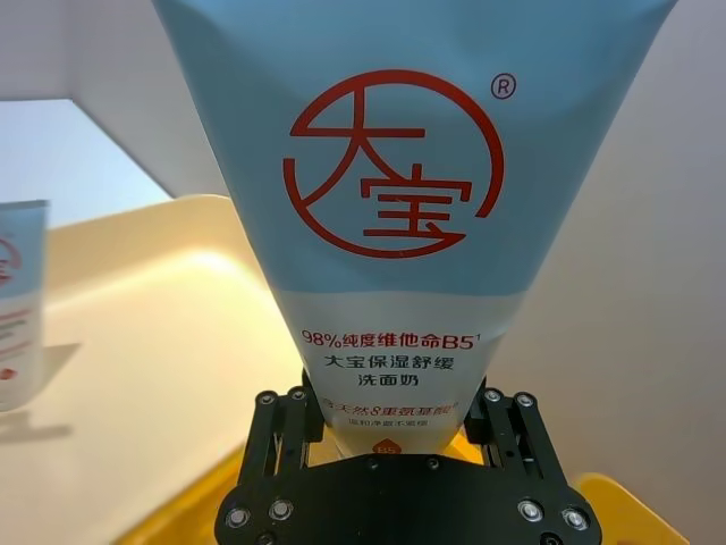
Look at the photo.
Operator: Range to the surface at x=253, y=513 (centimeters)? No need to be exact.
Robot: 11cm.
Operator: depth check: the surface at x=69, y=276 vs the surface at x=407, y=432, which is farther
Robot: The surface at x=69, y=276.
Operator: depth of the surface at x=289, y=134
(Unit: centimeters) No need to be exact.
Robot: 7cm.
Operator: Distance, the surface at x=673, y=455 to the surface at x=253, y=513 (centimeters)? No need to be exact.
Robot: 31cm.
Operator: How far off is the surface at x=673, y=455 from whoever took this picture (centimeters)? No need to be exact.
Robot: 30cm.
